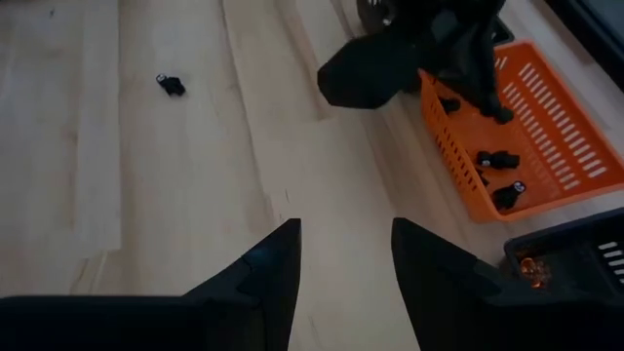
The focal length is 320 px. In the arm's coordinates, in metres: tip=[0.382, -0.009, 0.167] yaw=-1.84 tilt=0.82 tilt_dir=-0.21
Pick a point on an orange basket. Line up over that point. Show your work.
Orange basket: pixel (532, 116)
Going straight down, the gripper lands at: (338, 292)
Gap right in the picture ≈ 0.191 m
Gap up in the picture ≈ 0.157 m
Picture right, in the arm's axes = (cos(yaw), sin(yaw)) = (cos(-1.84), sin(-1.84)) = (-0.266, -0.964)
Picture up, in the arm's axes = (-sin(yaw), cos(yaw)) = (0.964, -0.266)
Move = gap right × picture right + gap up × picture up = 0.191 × (-0.266, -0.964) + 0.157 × (0.964, -0.266) = (0.101, -0.226) m
Goal = tip + move = (0.382, -0.009) + (0.101, -0.226) = (0.483, -0.235) m
Distance to move = √(0.101² + (-0.226)²) = 0.248 m
Lined up to begin with (within 0.02 m)? 0.248 ≥ 0.02, so no
